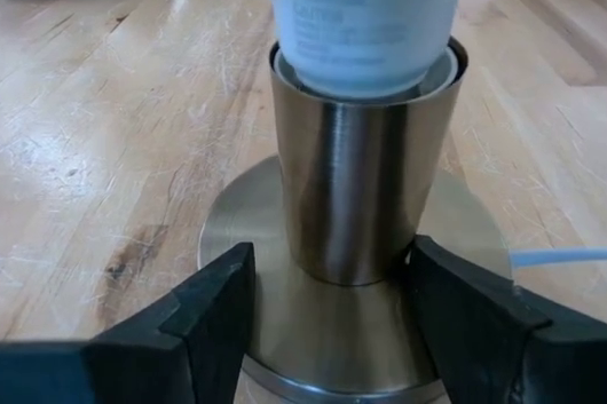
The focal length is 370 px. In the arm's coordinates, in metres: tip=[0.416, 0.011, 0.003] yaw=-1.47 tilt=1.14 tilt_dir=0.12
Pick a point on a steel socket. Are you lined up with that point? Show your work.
Steel socket: at (363, 174)
Where the gripper would land, going straight down: (330, 261)
Offset right in the picture ≈ 0.006 m
Offset up in the picture ≈ -0.004 m
Picture right, in the arm's axes = (cos(yaw), sin(yaw)) = (cos(-1.47), sin(-1.47)) = (0.101, -0.995)
Picture up, in the arm's axes = (-sin(yaw), cos(yaw)) = (0.995, 0.101)
Move = offset right · picture right + offset up · picture up = 0.006 · (0.101, -0.995) + (-0.004) · (0.995, 0.101) = (-0.003, -0.006) m
Goal = tip + move = (0.416, 0.011) + (-0.003, -0.006) = (0.413, 0.005) m
Distance to move = √((-0.003)² + (-0.006)²) = 0.007 m
Lined up (within 0.02 m)? 0.007 < 0.02, so yes
